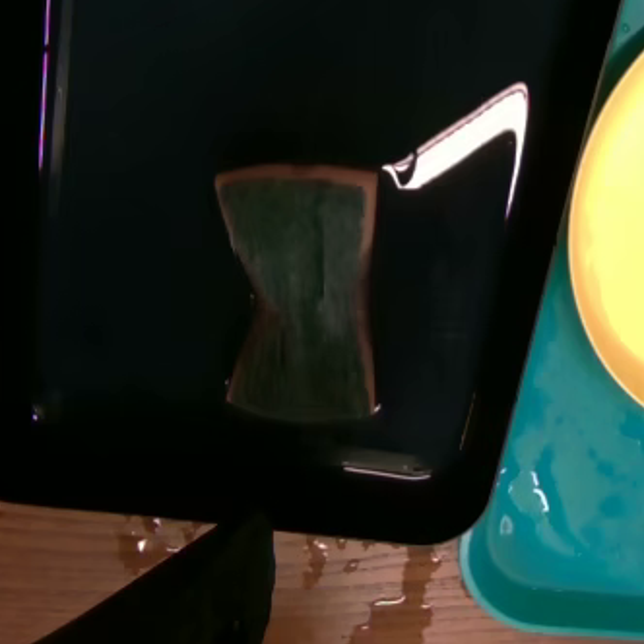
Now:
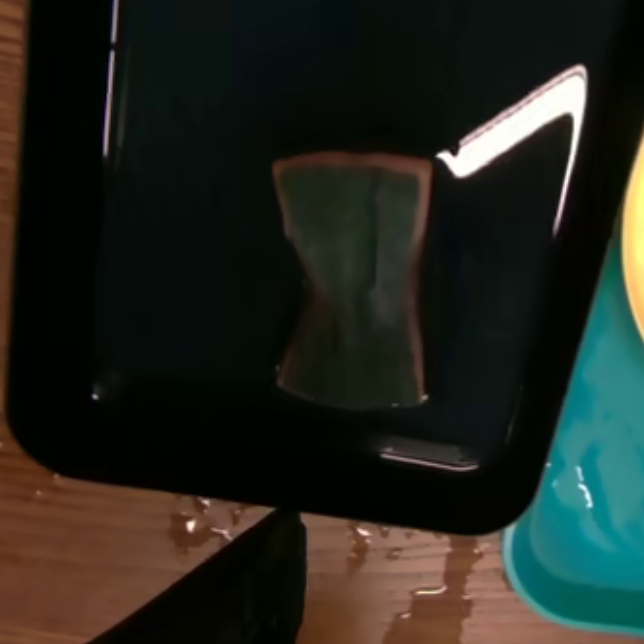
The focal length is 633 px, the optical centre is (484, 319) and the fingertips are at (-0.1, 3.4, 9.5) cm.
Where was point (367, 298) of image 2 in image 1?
[315, 310]
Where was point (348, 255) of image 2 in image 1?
[294, 267]
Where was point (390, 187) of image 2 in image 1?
[336, 199]
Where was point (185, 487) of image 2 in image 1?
[134, 507]
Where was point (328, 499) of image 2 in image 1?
[282, 514]
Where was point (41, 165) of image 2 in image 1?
out of view
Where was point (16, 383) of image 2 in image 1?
out of view
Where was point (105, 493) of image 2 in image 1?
[50, 516]
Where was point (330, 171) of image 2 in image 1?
[274, 184]
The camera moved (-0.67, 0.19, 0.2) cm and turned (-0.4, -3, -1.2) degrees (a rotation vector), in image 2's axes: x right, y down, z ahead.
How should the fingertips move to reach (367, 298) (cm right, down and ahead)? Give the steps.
In image 1: (315, 310)
Lens distortion: small
Corrected for the turn = (315, 310) rotated by (0.4, 3, 1.2) degrees = (350, 303)
Parallax in x = 350 − 367 = -17 px
Pixels from centre = 350 − 484 = -134 px
Depth = (focal length × move right − pixels from centre × move ahead) ÷ parallax = (633 × (-0.67) − (-134) × 0.2) ÷ (-17) = (-424.11 − (-26.8)) ÷ (-17) = -397.31 ÷ (-17) = 23.4 cm
Right of the camera = (x − centre x) × depth ÷ focal length = (367 − 484) × 23.4 ÷ 633 = -4.3 cm
Down from the camera = (y − centre y) × depth ÷ focal length = (298 − 319) × 23.4 ÷ 633 = -0.8 cm
Offset = (right, down, depth) − fingertips = (-4.3, -0.8, 23.4) − (-0.1, 3.4, 9.5) = (-4.2, -4.2, 13.9) cm
Would the fingertips close on that exact spot? no
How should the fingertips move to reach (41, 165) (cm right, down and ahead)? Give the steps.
In image 1: out of view, so can't triangulate
Depth ≈ 19.7 cm
Right of the camera ≈ -14.0 cm
Down from the camera ≈ -4.9 cm
Offset = (right, down, depth) − fingertips = (-14.0, -4.9, 19.7) − (-0.1, 3.4, 9.5) = (-13.9, -8.3, 10.2) cm
Would the fingertips close on that exact spot? no
